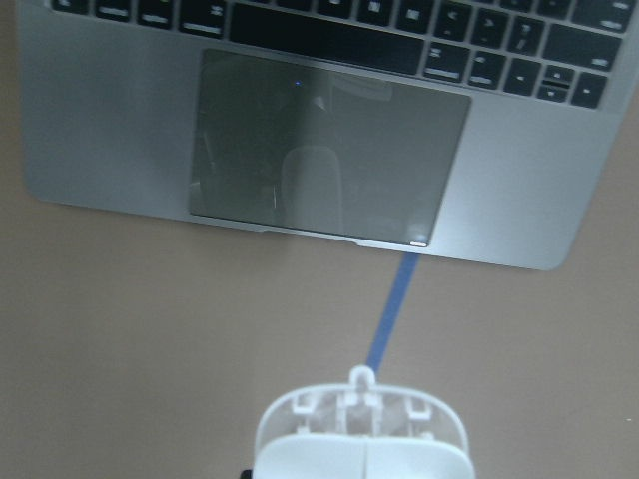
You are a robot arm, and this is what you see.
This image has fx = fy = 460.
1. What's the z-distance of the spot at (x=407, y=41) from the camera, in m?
About 0.227m.
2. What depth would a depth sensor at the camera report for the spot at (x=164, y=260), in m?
About 0.267m.
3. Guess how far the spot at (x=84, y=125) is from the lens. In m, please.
About 0.234m.
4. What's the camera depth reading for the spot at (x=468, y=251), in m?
About 0.273m.
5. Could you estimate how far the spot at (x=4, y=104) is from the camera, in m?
About 0.230m.
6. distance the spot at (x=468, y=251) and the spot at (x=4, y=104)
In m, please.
About 0.260m.
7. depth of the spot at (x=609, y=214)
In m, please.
About 0.270m.
